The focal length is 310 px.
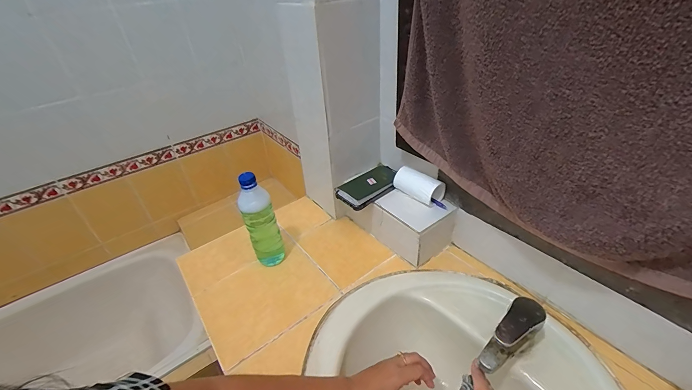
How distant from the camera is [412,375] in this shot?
1.585 feet

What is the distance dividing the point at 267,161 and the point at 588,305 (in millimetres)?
1418

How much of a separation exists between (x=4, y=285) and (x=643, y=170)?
6.500ft

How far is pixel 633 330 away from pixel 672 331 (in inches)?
1.86

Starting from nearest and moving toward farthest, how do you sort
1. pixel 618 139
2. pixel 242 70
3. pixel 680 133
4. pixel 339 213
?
pixel 680 133
pixel 618 139
pixel 339 213
pixel 242 70

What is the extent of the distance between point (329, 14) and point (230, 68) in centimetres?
79.3

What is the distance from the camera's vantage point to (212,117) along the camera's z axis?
4.553 ft

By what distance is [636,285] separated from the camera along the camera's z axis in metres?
0.453

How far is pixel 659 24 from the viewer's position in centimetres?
30.2

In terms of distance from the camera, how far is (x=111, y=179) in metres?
1.349

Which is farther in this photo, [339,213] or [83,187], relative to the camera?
[83,187]

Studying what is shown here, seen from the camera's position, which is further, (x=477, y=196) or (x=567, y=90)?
(x=477, y=196)

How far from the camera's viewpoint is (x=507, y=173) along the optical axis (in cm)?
46.4

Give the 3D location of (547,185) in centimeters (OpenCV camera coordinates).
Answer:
(28.1, -1.3, 43.3)

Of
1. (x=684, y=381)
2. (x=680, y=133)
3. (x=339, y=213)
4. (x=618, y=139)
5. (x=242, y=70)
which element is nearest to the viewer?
(x=680, y=133)

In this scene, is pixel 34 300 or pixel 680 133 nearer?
pixel 680 133

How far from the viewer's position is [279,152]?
1.615 metres

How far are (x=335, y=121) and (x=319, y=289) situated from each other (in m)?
0.365

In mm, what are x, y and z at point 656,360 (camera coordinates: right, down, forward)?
(484, 257, 484)

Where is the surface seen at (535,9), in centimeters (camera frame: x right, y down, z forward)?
(23.0, -22.5, 37.8)

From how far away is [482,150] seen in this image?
0.490 metres

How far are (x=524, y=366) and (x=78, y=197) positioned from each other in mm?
1651

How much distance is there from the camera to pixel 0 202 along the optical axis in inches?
46.72
